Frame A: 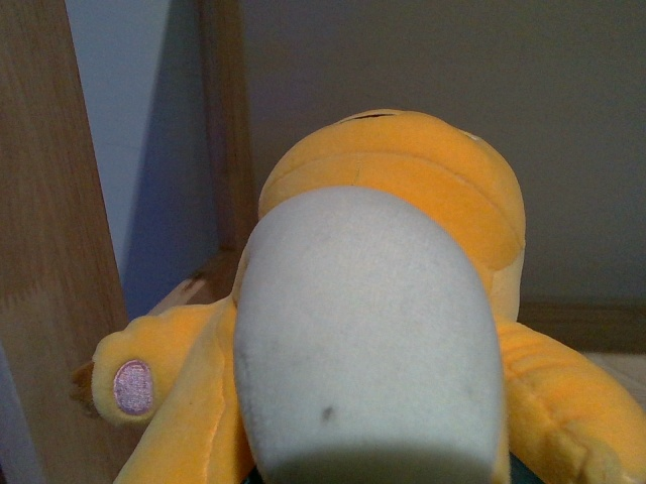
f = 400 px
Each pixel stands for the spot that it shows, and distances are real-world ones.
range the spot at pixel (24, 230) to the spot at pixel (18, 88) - 48 mm.
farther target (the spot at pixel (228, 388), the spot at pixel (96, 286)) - The spot at pixel (96, 286).
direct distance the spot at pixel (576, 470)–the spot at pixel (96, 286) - 179 mm.
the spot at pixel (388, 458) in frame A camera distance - 74 mm.
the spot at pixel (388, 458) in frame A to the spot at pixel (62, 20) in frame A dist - 185 mm.
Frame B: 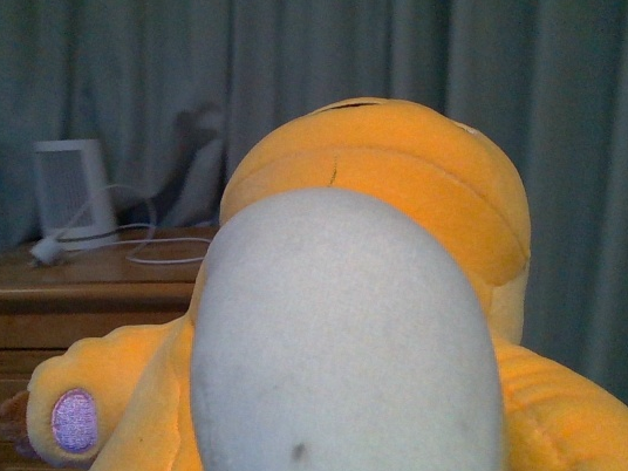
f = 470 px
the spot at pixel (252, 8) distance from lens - 877 mm.
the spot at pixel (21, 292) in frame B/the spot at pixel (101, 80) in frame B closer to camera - The spot at pixel (21, 292) in frame B.
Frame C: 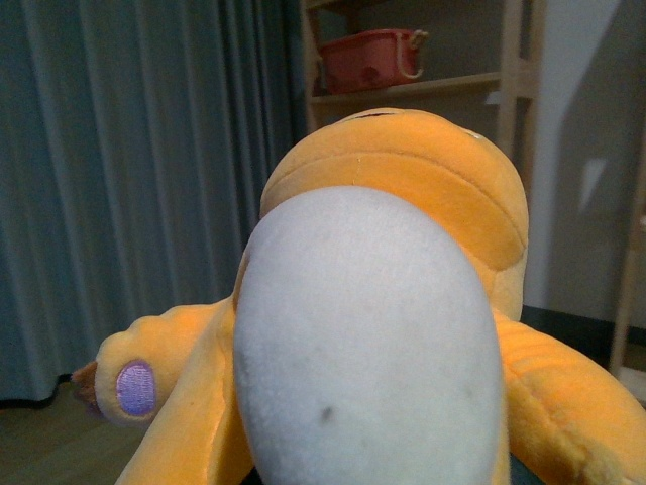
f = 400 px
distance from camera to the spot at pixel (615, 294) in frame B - 860 mm.
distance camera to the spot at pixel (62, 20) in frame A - 151 mm.
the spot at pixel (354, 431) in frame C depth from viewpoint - 80 mm.
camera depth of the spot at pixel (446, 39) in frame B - 849 mm.
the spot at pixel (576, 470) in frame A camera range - 81 mm.
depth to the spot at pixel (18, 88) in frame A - 135 mm.
